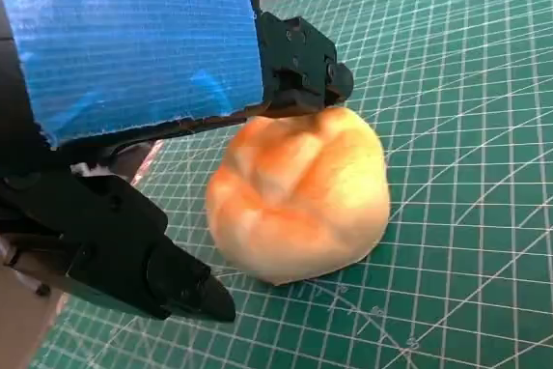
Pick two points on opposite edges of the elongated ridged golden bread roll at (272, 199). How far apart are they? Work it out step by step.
Real size ≈ 7.0 cm
Edges: (207, 208), (387, 185)
Size in pixels = sqrt((387 - 207)^2 + (208 - 185)^2) = 181 px
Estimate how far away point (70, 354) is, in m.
0.187
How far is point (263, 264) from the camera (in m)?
0.138
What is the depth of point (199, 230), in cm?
20.0
